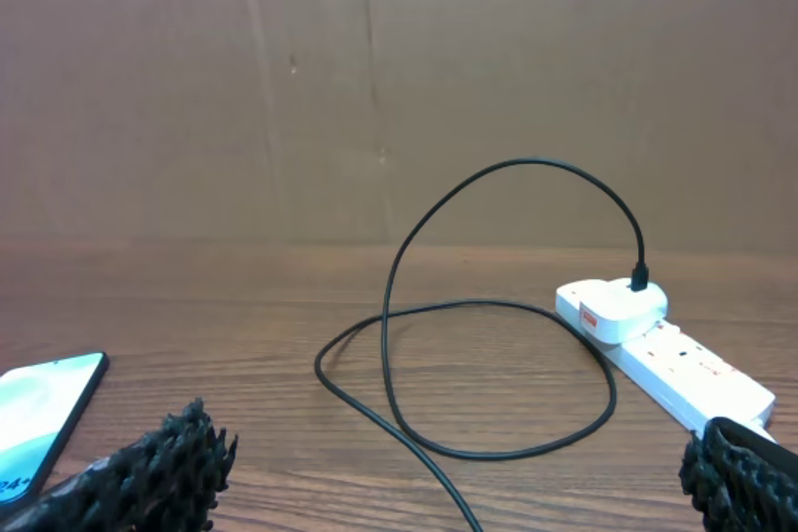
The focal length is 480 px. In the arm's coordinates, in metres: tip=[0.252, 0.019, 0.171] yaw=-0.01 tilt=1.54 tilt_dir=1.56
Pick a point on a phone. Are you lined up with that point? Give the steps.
Phone: pixel (48, 389)
Going straight down, the gripper lands: below the image
Error right in the image ≈ -0.340 m
Error up in the image ≈ 0.224 m
Image right, in the arm's axes = (cos(yaw), sin(yaw)) = (cos(-0.01), sin(-0.01)) = (1.000, -0.010)
Image up, in the arm's axes = (-sin(yaw), cos(yaw)) = (0.010, 1.000)
Move = error right × image right + error up × image up = -0.340 × (1.000, -0.010) + 0.224 × (0.010, 1.000) = (-0.338, 0.227) m
Target = tip + move = (0.252, 0.019) + (-0.338, 0.227) = (-0.086, 0.246) m
Distance to move = √((-0.338)² + 0.227²) = 0.407 m
Lined up (within 0.02 m)? 0.407 ≥ 0.02, so no
